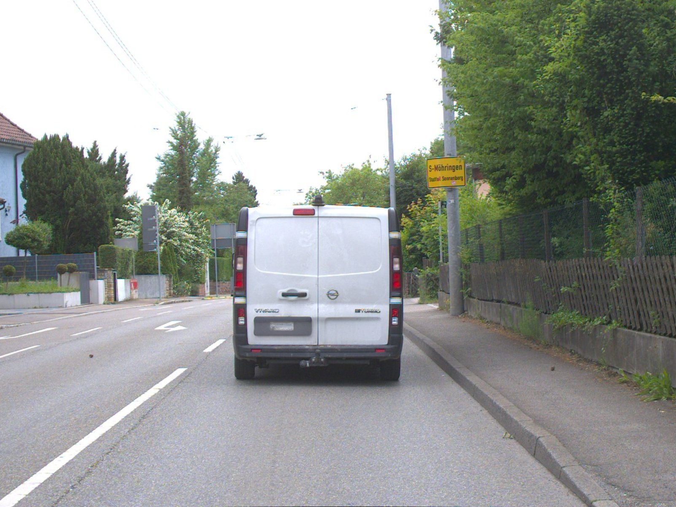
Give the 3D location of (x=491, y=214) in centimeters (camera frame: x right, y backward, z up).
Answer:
(322, -3035, 80)

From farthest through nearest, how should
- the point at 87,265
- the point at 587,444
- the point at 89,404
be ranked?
the point at 87,265 > the point at 89,404 > the point at 587,444

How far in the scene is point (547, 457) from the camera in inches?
397

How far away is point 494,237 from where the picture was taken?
85.9 feet

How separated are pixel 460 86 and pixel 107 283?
125ft

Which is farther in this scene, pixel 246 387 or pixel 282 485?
pixel 246 387

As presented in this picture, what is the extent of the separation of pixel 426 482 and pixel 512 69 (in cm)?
1080

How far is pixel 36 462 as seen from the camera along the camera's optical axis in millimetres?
10033

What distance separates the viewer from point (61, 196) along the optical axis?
63.9 m

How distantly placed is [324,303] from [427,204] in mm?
47375

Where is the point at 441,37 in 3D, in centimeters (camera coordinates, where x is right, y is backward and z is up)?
(170, -2379, 353)

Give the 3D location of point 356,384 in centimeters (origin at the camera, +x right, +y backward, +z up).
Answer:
(20, -1588, -143)

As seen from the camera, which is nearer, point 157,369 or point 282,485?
point 282,485

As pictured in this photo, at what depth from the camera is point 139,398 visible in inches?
562

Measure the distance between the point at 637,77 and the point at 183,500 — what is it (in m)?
8.32

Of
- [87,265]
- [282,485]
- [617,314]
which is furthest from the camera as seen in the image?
[87,265]

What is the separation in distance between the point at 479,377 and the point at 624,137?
295cm

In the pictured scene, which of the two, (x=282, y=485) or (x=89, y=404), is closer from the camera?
(x=282, y=485)

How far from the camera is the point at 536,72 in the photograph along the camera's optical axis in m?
17.6

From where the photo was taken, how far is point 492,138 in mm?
19663

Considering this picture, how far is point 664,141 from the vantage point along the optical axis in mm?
15063

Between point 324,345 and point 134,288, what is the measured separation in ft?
158

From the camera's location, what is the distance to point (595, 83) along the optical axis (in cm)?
1536
